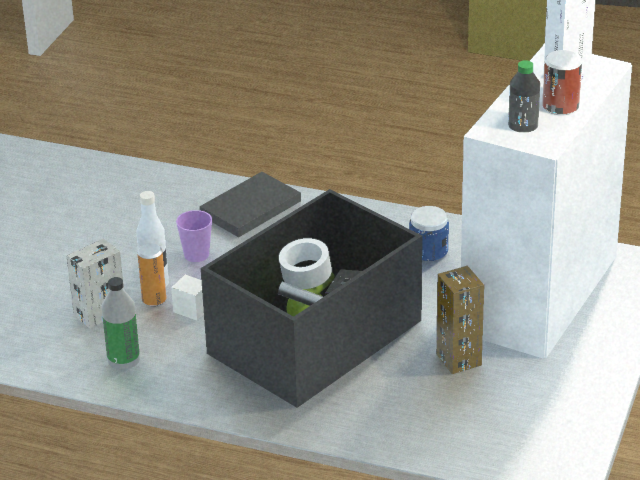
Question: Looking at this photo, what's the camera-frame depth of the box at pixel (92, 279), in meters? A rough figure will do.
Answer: 4.0

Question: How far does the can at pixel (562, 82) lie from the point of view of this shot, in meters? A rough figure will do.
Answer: 3.7

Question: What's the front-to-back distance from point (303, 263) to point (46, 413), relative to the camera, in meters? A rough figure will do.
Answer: 1.2

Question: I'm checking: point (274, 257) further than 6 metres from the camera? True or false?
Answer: false

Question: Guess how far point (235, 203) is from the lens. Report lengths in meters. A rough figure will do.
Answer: 4.4

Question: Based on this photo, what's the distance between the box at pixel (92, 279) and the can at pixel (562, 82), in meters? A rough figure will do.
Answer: 1.1

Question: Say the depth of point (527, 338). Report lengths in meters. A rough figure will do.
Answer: 3.9

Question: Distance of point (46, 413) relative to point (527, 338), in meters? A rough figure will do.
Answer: 1.8

